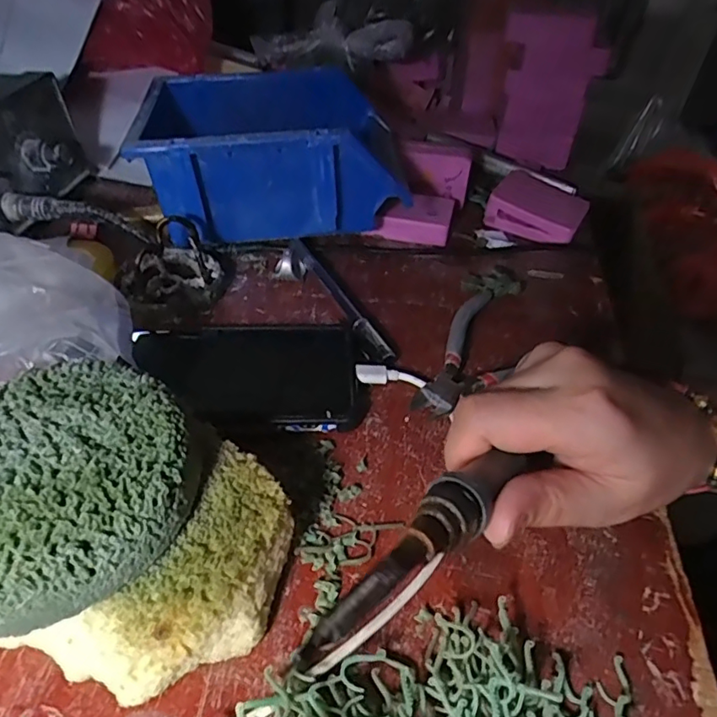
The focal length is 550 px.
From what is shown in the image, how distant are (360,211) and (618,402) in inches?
9.09

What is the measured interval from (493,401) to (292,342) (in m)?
0.153

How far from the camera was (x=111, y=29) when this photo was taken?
1.477ft

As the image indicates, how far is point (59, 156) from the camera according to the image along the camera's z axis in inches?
15.18

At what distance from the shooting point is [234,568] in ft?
0.636

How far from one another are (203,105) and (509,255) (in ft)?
0.834

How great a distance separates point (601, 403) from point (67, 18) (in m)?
0.485

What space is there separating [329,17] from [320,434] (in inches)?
15.90

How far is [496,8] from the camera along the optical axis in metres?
0.434

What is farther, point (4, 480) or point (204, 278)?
point (204, 278)

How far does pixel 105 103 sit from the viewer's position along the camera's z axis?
0.497 m

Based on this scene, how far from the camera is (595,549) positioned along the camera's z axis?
9.67 inches

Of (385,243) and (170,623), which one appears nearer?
(170,623)

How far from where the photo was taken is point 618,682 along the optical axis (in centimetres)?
20.6

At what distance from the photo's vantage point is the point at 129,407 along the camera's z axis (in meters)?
0.209

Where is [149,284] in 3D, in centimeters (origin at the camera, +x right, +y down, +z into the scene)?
(-13.6, -4.8, 35.9)

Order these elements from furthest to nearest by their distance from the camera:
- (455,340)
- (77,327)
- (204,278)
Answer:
(204,278)
(455,340)
(77,327)

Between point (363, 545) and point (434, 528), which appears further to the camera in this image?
point (363, 545)

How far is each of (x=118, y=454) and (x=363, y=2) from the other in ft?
1.596

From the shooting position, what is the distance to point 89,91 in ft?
1.646

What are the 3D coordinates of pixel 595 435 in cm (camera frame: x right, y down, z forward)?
(8.6, 2.8, 20.2)

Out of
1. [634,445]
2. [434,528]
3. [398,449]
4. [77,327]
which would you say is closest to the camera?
[434,528]

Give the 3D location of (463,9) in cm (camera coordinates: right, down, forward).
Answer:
(9.6, -31.8, 50.4)
